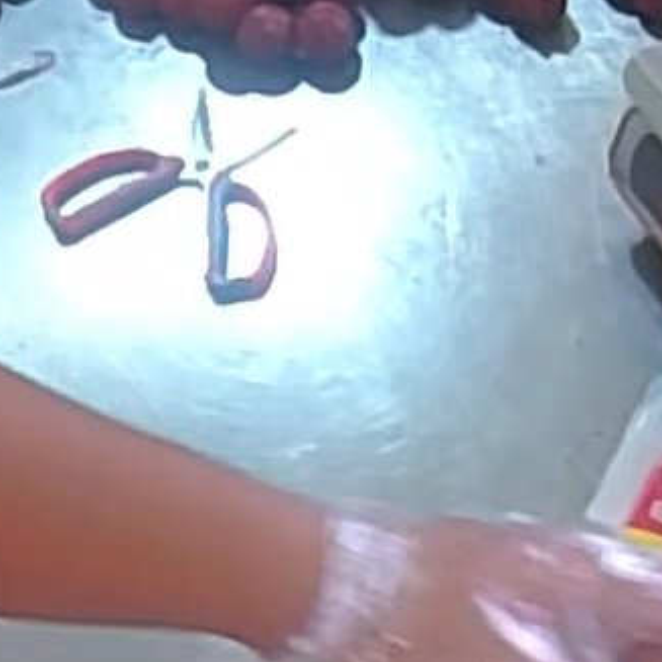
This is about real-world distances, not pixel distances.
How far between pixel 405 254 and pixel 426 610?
1.212 feet

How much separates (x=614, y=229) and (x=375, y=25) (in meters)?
0.22

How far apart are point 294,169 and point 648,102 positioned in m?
0.22

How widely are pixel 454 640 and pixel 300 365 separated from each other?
336 mm

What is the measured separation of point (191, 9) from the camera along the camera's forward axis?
0.93 meters

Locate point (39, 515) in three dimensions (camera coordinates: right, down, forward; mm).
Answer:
(-96, 61, 516)

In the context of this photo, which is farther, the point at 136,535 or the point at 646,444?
the point at 646,444

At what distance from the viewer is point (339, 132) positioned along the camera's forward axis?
89.3 cm

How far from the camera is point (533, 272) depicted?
815 millimetres

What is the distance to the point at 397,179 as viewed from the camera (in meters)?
0.87

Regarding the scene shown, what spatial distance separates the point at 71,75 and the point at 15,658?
0.40 metres

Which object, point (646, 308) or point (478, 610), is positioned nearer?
point (478, 610)

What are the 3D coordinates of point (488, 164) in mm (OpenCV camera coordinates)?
(90, -94, 865)

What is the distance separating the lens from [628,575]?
1.729 feet

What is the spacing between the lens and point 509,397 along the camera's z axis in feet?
2.54

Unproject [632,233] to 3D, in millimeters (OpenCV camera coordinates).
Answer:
(161, -52, 809)

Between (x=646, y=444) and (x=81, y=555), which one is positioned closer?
(x=81, y=555)

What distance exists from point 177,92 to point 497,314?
0.25 m

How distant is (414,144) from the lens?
88.0 centimetres

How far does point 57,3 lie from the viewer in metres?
0.97

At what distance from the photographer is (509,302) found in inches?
31.83
